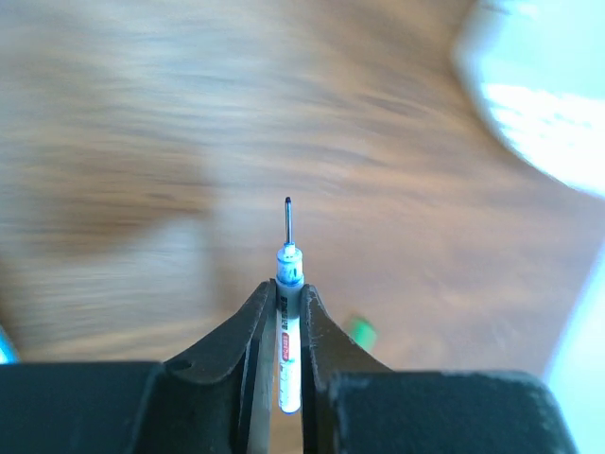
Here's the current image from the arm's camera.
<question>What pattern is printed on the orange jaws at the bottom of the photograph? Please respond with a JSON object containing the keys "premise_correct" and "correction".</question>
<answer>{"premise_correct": false, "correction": "The jaws at the bottom of the photograph are black rather than orange, and no printed pattern is visible on them."}</answer>
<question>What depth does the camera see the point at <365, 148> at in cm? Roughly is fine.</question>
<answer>22 centimeters</answer>
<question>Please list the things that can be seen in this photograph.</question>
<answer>The view contains a slender pen-like object with a dark tip, a pair of gripper jaws, a small green object, a wooden-looking surface, and pale blurred objects near the edges.</answer>
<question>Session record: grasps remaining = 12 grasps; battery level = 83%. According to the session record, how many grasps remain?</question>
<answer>The session record states that 12 grasps remain.</answer>
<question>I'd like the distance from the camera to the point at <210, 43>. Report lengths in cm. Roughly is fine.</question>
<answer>16 centimeters</answer>
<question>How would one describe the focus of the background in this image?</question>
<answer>The background is heavily blurred, whereas the gripper and the object it holds appear considerably sharper.</answer>
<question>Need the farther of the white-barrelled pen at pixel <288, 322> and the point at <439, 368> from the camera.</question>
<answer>the point at <439, 368></answer>
